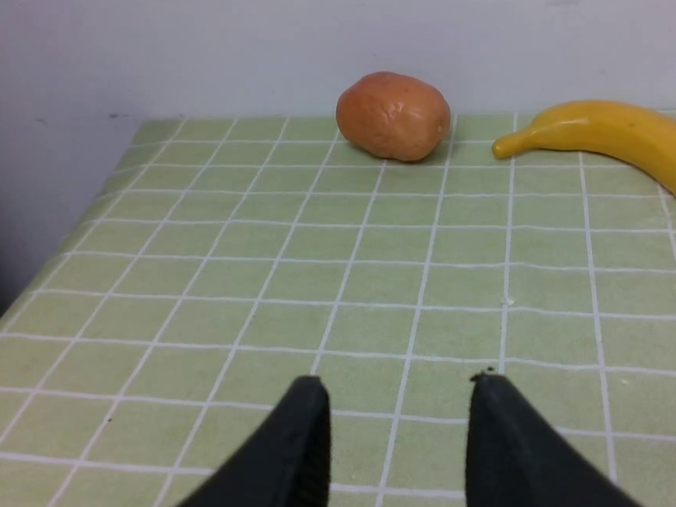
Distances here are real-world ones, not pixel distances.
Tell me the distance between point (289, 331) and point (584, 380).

roughly 15.4 cm

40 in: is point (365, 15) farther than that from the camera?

no

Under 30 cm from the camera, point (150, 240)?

no

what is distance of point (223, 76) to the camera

roughly 59.0 cm

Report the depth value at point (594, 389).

roughly 32.0 cm

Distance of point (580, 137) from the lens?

roughly 47.9 cm

